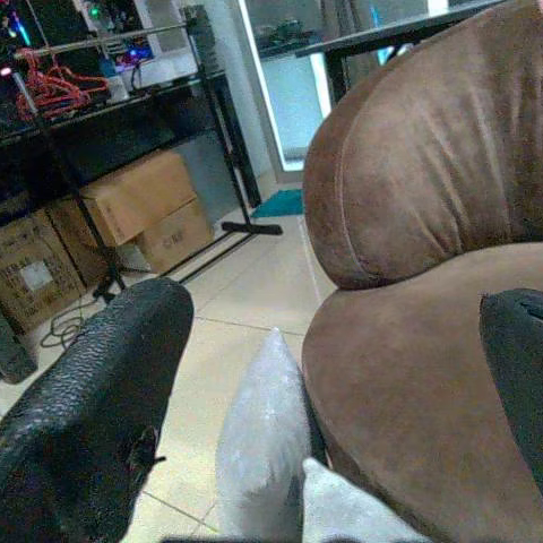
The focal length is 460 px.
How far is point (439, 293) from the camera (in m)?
0.628
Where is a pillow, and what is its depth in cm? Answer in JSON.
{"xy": [269, 432], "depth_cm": 52.1}
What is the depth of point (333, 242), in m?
0.680
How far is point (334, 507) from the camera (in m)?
0.440
